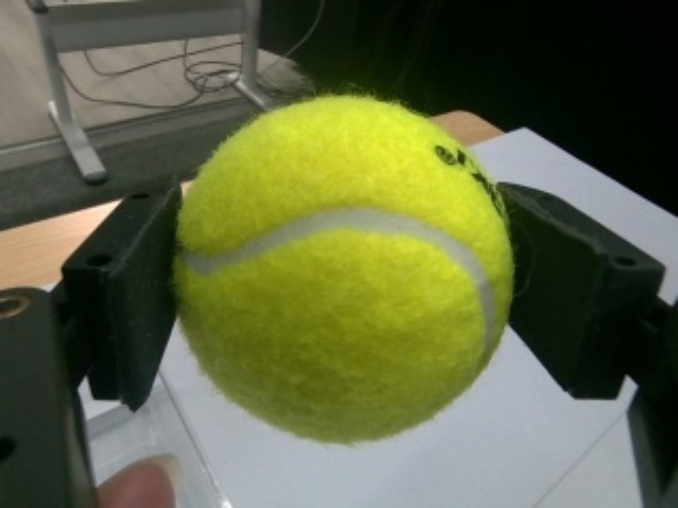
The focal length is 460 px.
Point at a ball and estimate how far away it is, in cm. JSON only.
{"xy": [346, 263], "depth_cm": 7.4}
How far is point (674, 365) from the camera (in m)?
0.067
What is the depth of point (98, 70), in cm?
205.2
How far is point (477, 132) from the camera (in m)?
0.653
